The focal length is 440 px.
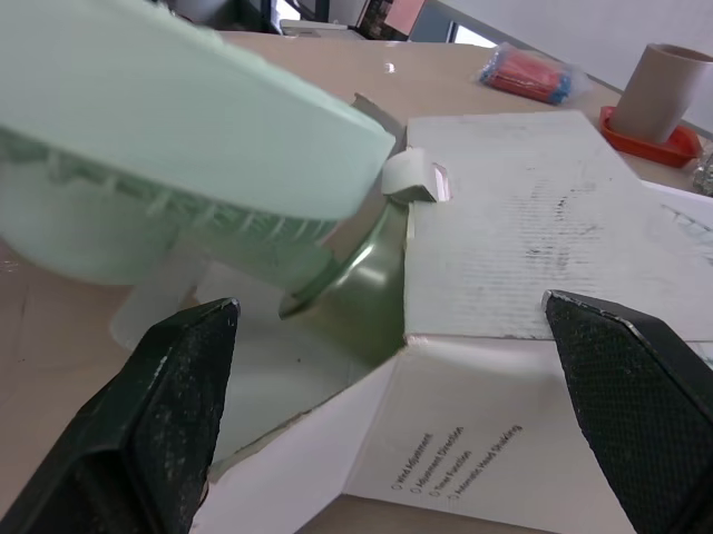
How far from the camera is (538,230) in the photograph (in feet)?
0.423

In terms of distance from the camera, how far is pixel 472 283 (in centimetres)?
11.3

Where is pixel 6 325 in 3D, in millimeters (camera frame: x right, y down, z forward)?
(-172, 28, 210)

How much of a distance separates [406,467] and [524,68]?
0.615 meters

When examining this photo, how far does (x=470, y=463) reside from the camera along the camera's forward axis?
0.125 meters

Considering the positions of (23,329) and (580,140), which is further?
(23,329)

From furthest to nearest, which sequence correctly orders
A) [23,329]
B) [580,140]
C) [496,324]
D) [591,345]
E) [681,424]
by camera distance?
[23,329]
[580,140]
[496,324]
[591,345]
[681,424]

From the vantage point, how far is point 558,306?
9.4 cm

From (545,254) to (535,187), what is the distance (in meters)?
0.035

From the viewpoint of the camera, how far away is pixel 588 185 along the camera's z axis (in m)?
0.146

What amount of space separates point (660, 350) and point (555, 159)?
11.1 centimetres

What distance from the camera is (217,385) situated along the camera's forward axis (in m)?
0.083

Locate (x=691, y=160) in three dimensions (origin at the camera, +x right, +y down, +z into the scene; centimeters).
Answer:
(37.6, -12.2, 48.8)

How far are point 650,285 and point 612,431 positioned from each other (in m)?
0.053

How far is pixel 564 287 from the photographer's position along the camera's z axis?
11.2 centimetres

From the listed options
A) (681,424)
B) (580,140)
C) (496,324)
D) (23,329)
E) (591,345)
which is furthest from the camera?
(23,329)

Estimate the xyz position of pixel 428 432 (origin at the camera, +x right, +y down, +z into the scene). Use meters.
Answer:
(0.019, 0.045, 0.119)

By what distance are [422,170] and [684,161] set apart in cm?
48.1

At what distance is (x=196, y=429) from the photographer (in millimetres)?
70

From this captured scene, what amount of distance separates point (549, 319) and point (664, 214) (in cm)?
6.8

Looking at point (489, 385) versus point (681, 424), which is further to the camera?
point (489, 385)

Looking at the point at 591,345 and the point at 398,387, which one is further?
the point at 398,387

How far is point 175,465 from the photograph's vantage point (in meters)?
0.063
